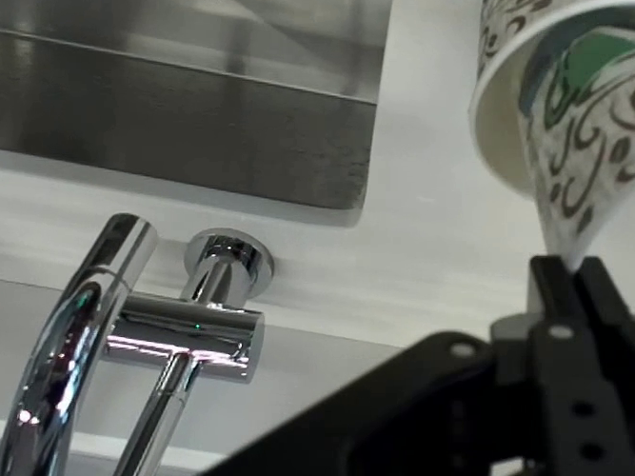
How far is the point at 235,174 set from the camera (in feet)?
1.510

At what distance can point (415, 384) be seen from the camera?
0.109 metres

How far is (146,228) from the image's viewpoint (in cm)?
25.4

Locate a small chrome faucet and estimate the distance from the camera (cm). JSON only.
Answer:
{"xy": [188, 333], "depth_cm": 38.8}

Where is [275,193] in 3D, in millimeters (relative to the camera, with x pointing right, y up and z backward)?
(-25, 28, -446)

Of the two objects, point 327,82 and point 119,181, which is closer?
point 119,181

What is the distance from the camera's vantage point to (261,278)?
44.8 cm

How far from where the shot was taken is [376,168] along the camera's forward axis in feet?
1.274

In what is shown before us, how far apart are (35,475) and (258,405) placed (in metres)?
0.223

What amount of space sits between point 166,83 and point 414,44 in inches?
10.47

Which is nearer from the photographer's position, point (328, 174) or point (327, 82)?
point (328, 174)

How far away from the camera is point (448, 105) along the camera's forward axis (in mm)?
356

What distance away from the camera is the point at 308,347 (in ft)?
1.546

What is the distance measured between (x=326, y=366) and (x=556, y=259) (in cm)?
31.9

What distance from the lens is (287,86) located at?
0.562 metres

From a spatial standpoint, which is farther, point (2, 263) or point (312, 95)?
point (312, 95)

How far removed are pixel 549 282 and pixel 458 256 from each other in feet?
0.899

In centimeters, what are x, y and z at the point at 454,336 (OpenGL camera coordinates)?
(2.4, -1.7, -12.0)
